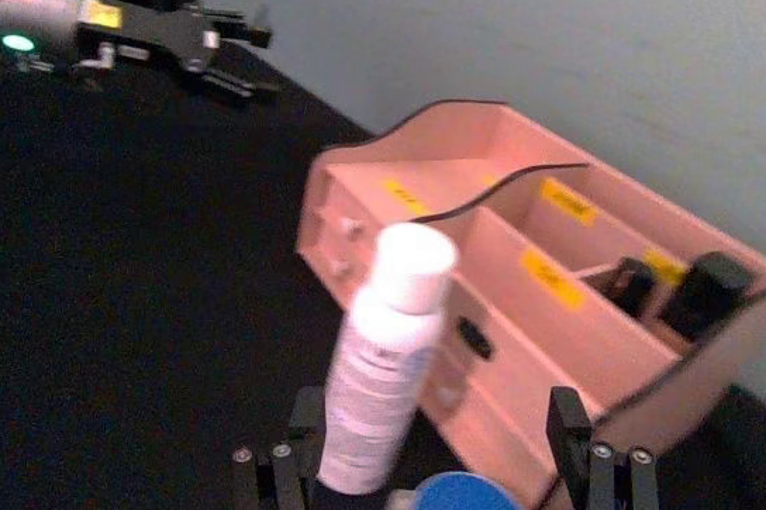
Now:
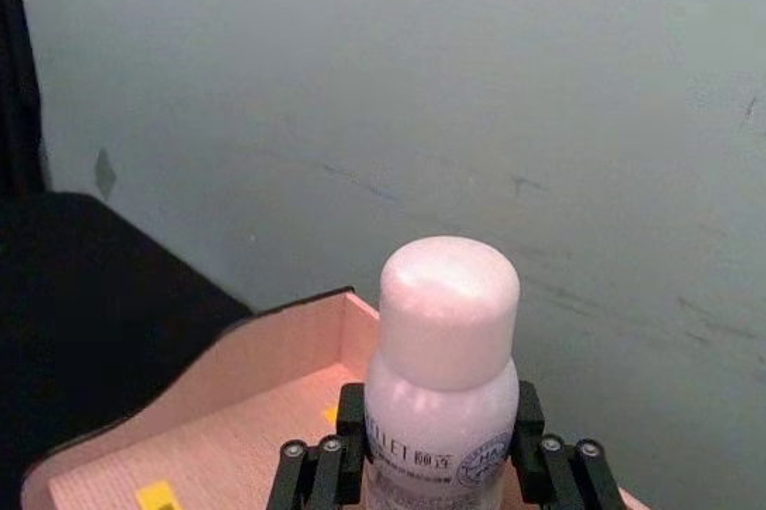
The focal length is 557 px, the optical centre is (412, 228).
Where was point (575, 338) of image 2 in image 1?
[658, 160]
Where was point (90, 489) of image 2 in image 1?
[352, 174]
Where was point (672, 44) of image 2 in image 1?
out of view
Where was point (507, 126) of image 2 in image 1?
[642, 1]
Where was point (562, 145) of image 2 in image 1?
[681, 17]
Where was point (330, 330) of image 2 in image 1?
[486, 129]
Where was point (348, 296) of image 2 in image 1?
[501, 108]
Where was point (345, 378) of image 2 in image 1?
[489, 166]
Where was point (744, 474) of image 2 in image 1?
[758, 252]
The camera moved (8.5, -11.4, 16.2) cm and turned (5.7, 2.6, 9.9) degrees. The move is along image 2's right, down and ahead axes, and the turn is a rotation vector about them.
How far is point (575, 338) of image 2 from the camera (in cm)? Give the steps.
In image 1: (658, 160)
Lens distortion: small
With the camera's turn undone = (658, 160) rotated by (-5.7, -2.6, -9.9) degrees = (616, 178)
Disparity in y = 178 − 338 = -160 px
Pixels from centre = 178 − 228 = -50 px
Depth = (focal length × move down − pixels from centre × move ahead) ÷ disparity = (557 × (-11.4) − (-50) × 16.2) ÷ (-160) = (-6349.8 − (-810)) ÷ (-160) = -5539.8 ÷ (-160) = 34.6 cm
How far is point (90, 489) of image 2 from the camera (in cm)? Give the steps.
In image 1: (352, 174)
Lens distortion: small
With the camera's turn undone = (352, 174) rotated by (-5.7, -2.6, -9.9) degrees = (323, 242)
Disparity in y = 242 − 489 = -247 px
Pixels from centre = 242 − 228 = 14 px
Depth = (focal length × move down − pixels from centre × move ahead) ÷ disparity = (557 × (-11.4) − 14 × 16.2) ÷ (-247) = (-6349.8 − 226.8) ÷ (-247) = -6576.6 ÷ (-247) = 26.6 cm
